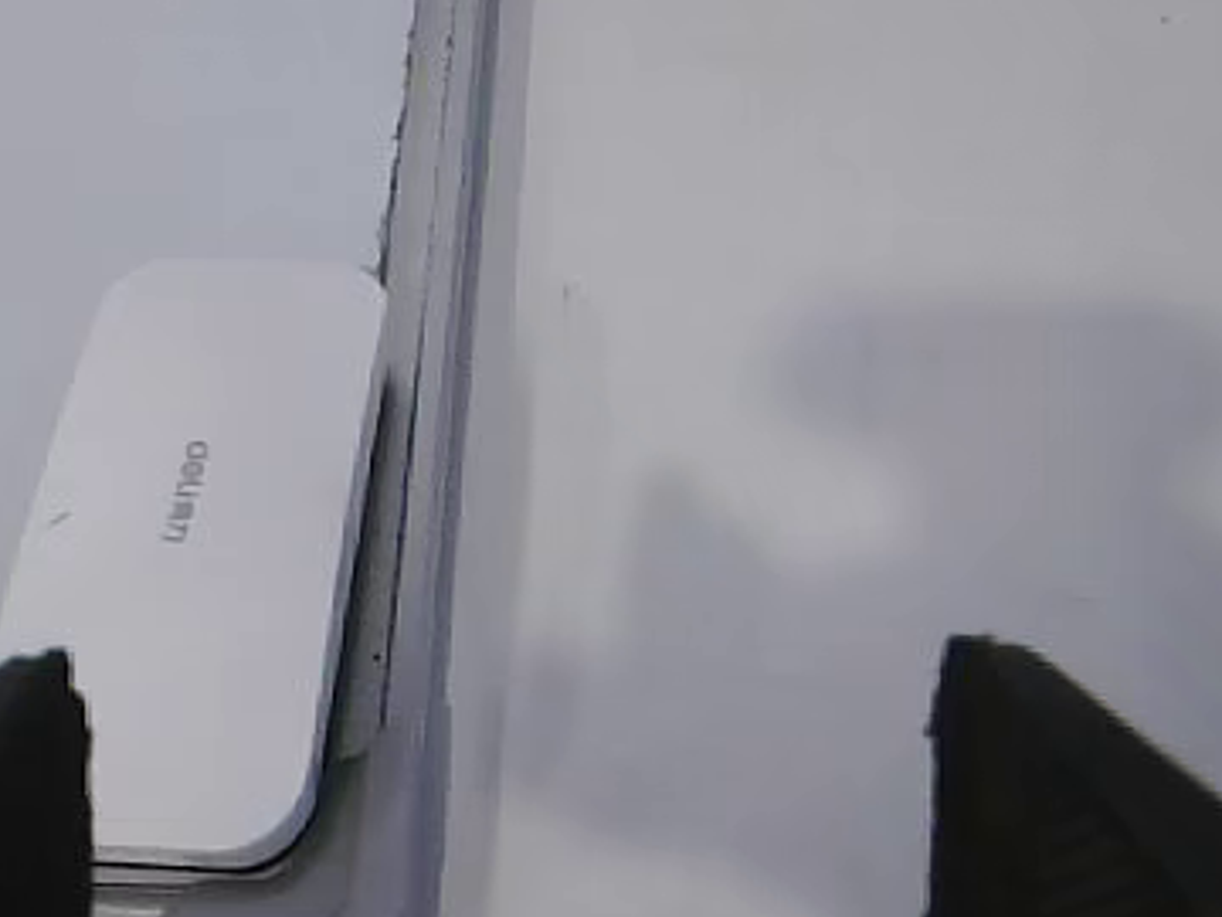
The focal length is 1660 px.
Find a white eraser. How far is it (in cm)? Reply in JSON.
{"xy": [188, 541], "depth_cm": 31.7}
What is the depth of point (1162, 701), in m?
0.332
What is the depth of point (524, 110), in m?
0.437
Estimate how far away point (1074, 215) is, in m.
0.406
